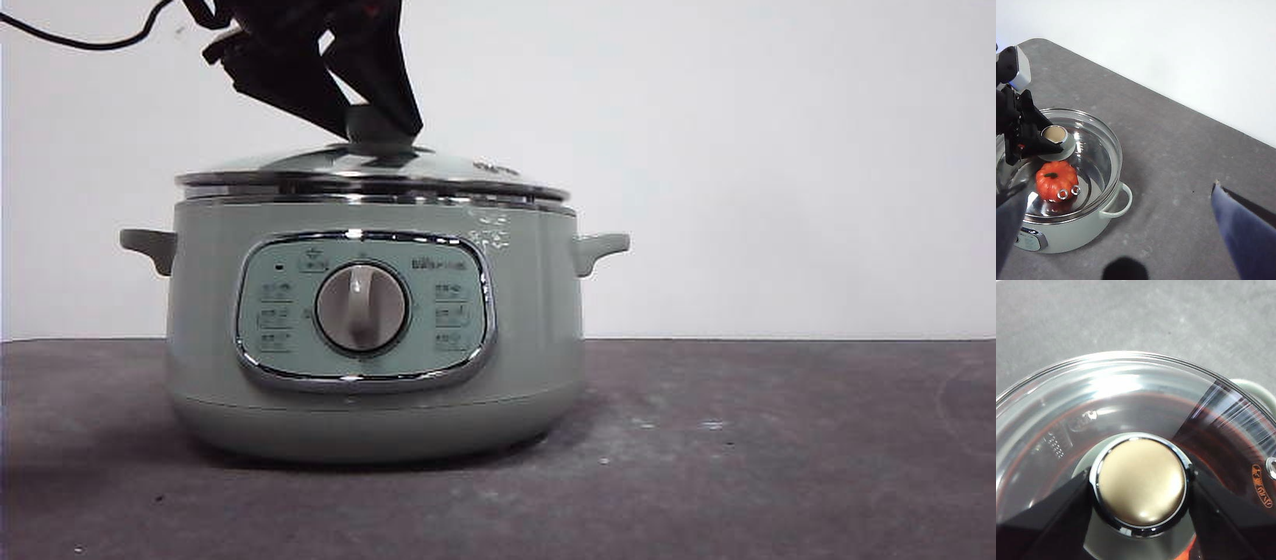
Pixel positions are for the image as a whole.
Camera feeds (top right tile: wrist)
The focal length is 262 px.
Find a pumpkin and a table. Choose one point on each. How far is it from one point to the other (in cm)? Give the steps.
Pumpkin: at (1056, 180), depth ≈ 48.0 cm
Table: at (1174, 175), depth ≈ 65.5 cm
Difference across the image ≈ 25.3 cm
Depth difference = 65.5 - 48.0 = 17.5 cm
Straight-line distance = √(difference across the image² + depth difference²) = √(25.3² + 17.5²) = 30.8 cm
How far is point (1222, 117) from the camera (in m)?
0.804
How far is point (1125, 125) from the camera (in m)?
0.757
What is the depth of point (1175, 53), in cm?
76.5
